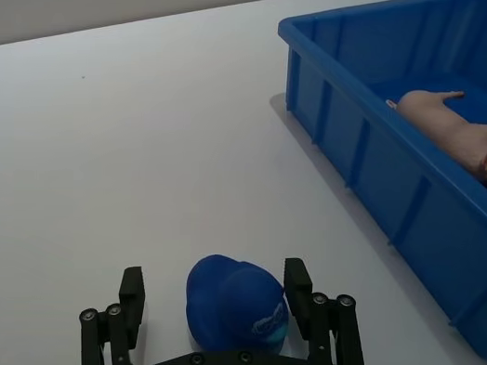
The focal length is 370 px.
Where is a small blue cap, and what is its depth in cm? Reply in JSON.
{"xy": [233, 302], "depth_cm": 14.1}
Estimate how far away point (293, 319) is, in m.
0.175
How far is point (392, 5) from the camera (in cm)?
26.6
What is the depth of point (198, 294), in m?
0.159
